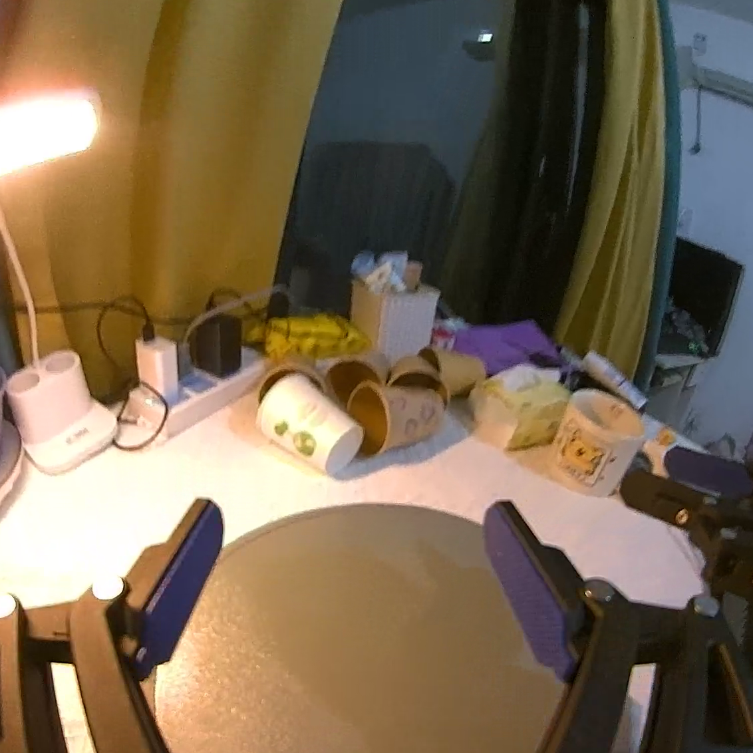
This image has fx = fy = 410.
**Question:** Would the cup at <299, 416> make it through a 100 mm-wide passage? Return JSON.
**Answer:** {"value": true}

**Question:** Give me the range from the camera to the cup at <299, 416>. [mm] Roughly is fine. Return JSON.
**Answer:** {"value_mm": 365}

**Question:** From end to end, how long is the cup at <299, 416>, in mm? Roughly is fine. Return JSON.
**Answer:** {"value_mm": 101}

